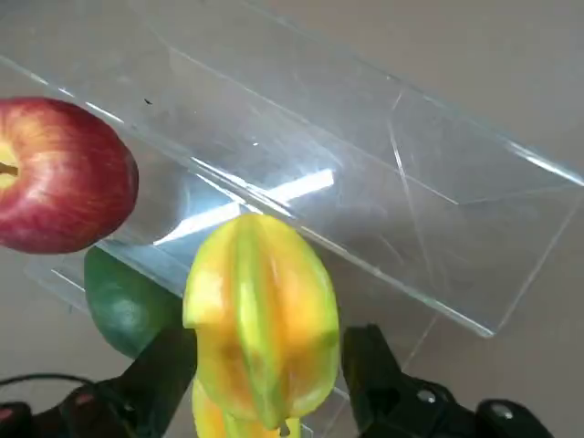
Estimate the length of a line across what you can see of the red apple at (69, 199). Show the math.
Physical size ≈ 7.3 cm
Edge pixels: (69, 103), (69, 253)
Size in pixels = 253 − 103 = 150 px
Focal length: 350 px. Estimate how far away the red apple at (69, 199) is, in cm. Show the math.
Depth = focal length × physical size ÷ size in pixels = 350 × 7.3 ÷ 150 = 17.0 cm
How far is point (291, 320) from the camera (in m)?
0.154
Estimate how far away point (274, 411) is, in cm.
15.2
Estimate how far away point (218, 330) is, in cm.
15.2
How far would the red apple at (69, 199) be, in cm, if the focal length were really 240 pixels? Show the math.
Depth = focal length × physical size ÷ size in pixels = 240 × 7.3 ÷ 150 = 11.7 cm
